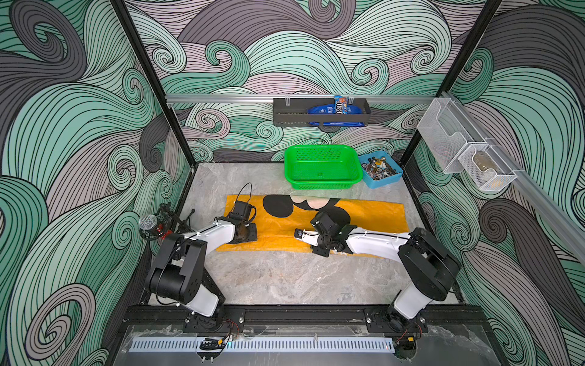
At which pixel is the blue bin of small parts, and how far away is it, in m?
(379, 169), 1.199 m
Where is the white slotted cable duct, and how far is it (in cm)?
(379, 344), 71.0 cm
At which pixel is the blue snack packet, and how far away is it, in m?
(341, 105), 0.915 m
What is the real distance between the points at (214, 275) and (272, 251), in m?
0.236
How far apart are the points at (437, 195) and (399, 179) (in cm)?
19.5
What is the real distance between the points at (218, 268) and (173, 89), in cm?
77.4
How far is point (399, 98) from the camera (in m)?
0.979
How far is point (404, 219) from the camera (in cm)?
100.1
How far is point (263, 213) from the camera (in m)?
1.006
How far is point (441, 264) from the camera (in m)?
0.432
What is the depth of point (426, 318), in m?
0.749
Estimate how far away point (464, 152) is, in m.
0.729
